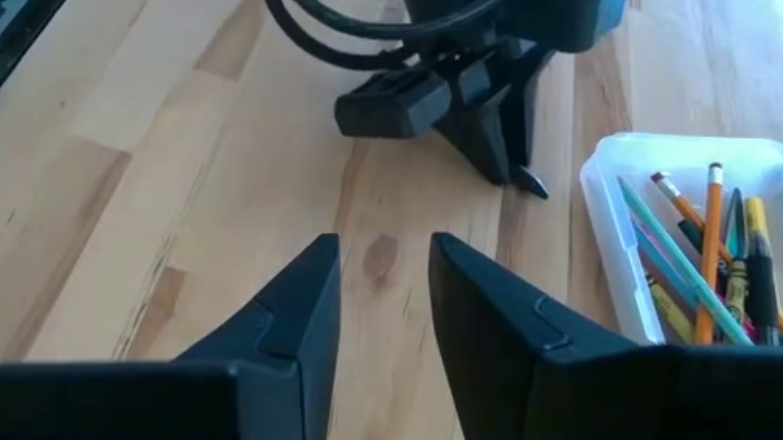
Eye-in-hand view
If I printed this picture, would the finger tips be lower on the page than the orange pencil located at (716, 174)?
Yes.

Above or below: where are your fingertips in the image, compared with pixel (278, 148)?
The fingertips appear below pixel (278, 148) in the image.

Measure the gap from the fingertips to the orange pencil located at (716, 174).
Around 309 mm to the orange pencil located at (716, 174).

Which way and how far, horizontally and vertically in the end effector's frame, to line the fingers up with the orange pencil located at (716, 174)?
The alignment correction needed for the orange pencil located at (716, 174) in the tool frame is 229 mm to the right and 60 mm down.

